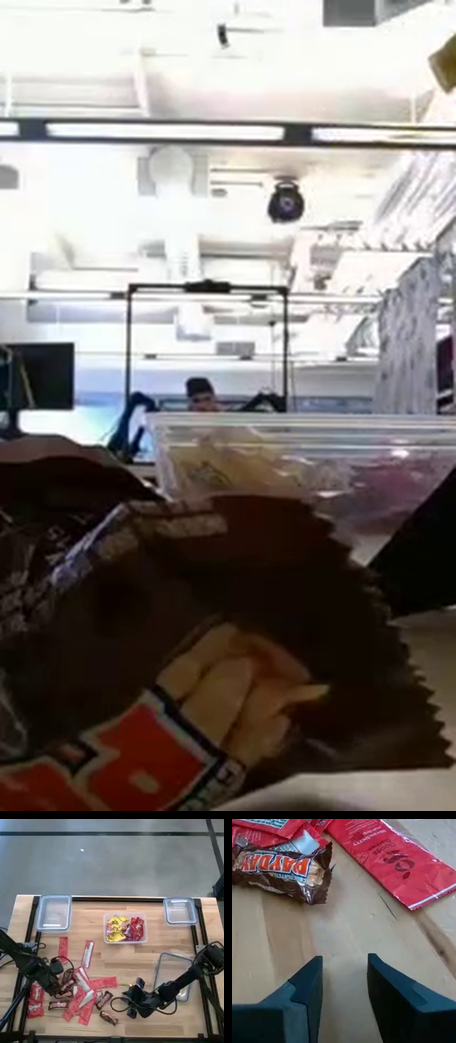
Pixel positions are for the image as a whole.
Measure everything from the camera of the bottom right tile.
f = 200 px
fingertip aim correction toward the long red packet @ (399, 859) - Right by 0.040 metres / up by 0.053 metres.
